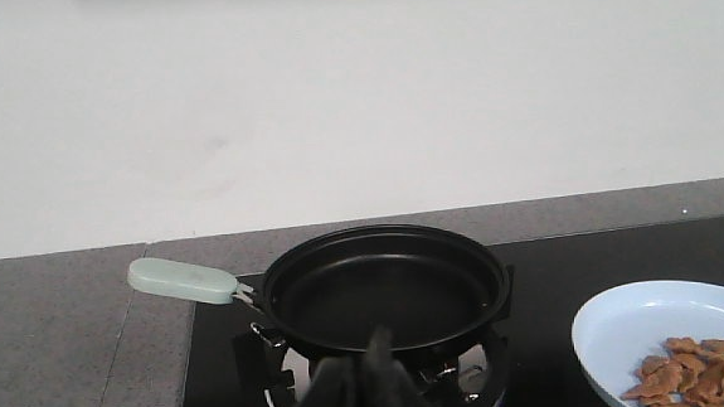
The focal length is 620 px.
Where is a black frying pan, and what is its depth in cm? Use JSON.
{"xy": [426, 284], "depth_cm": 45.3}
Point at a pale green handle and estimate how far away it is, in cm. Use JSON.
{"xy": [152, 275], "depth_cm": 37.5}
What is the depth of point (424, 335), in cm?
39.9
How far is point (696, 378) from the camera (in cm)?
41.7
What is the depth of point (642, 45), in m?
0.656
